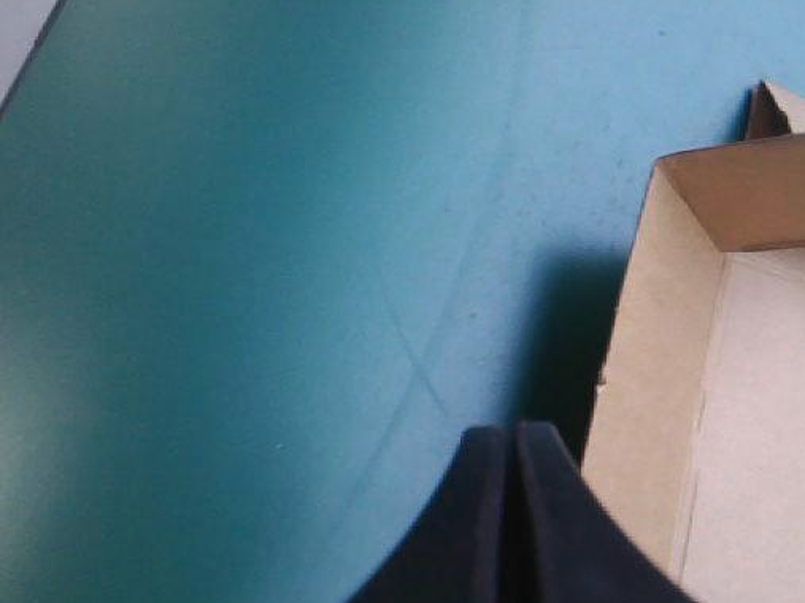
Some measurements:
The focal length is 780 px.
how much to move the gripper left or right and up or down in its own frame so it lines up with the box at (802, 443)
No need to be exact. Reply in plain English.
To line the gripper up with the box at (802, 443) in its own frame, it should move 15 centimetres to the right and 15 centimetres down.

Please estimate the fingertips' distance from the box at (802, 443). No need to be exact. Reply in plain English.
The box at (802, 443) sits 32 centimetres from the gripper's fingertips.

